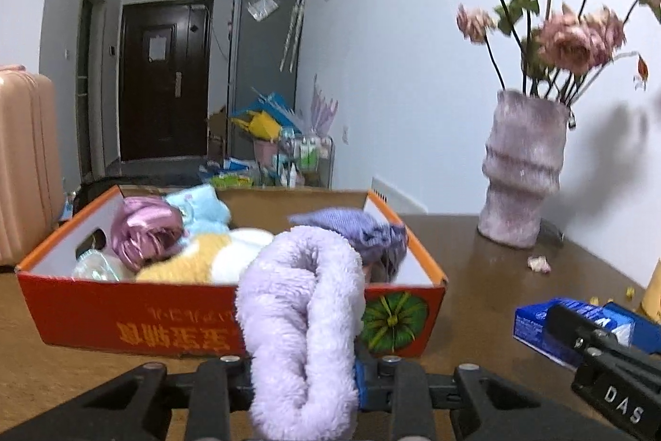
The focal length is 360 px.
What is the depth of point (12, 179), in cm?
27.6
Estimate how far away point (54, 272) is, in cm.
24.6
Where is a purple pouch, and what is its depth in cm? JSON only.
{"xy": [362, 229], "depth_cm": 29.6}
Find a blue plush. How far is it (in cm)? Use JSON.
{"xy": [200, 212], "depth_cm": 38.1}
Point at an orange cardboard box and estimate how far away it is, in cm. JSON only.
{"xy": [133, 314], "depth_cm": 22.2}
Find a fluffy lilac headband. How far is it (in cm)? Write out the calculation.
Pixel: (302, 319)
Edges: (243, 334), (357, 334)
Size in pixels = 357 - 243 = 114 px
True size ≈ 4.0 cm
Depth = focal length * true size / size in pixels = 360 * 4.0 / 114 = 12.6 cm
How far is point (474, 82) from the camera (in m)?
0.829
